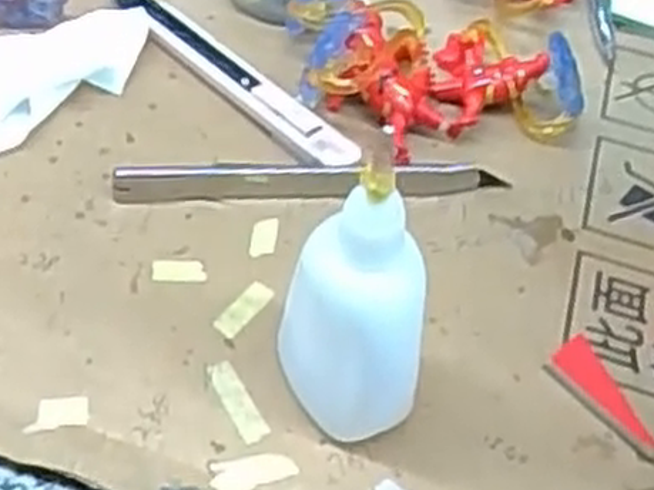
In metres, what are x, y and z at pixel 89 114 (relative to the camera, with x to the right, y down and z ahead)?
(-0.086, -0.047, 0.382)

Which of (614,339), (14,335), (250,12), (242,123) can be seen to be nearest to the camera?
(14,335)

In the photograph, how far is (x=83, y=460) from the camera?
0.30 meters

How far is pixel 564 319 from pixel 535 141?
0.08 meters

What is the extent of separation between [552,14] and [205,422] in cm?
24.1

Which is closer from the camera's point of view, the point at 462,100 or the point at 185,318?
the point at 185,318

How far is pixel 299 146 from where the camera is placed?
37.8 cm

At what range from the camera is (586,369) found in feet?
1.10

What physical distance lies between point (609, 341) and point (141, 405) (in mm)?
146

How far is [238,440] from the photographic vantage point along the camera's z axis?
0.30m

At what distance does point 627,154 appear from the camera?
408 mm

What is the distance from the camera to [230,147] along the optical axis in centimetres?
38.1

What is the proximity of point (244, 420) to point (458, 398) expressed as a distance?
0.06m

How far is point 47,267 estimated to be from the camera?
0.33 m

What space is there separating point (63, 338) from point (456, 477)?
0.12 m

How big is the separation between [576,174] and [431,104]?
0.06m

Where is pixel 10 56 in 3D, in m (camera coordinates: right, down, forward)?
(-0.117, -0.069, 0.384)

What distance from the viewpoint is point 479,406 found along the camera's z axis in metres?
0.32

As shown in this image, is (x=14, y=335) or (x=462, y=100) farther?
(x=462, y=100)

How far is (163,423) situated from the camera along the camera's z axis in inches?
11.99

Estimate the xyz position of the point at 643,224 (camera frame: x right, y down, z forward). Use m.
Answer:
(0.109, -0.008, 0.386)

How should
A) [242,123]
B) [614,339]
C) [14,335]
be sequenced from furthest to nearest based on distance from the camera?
1. [242,123]
2. [614,339]
3. [14,335]

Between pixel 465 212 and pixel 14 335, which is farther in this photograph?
pixel 465 212
